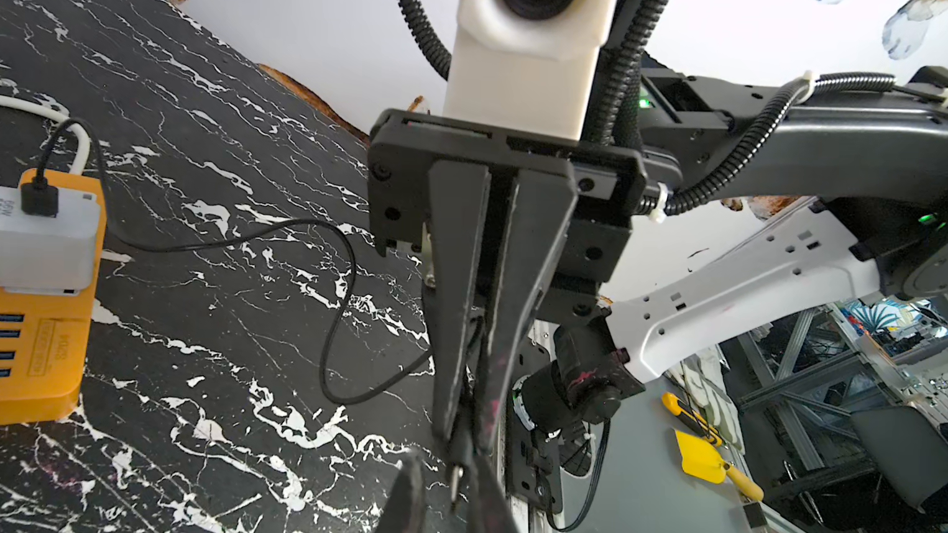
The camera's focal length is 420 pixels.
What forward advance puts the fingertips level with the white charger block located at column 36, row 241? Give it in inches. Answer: approximately 5.7 inches
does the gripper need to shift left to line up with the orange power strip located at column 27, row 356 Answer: yes
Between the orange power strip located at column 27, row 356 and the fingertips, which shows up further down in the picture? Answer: the fingertips
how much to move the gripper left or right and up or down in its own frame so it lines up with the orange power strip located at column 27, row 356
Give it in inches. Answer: left: 9.3 inches, down: 2.8 inches
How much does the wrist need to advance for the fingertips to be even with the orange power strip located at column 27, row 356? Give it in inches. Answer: approximately 4.8 inches
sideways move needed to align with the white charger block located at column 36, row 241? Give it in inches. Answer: left: 9.0 inches
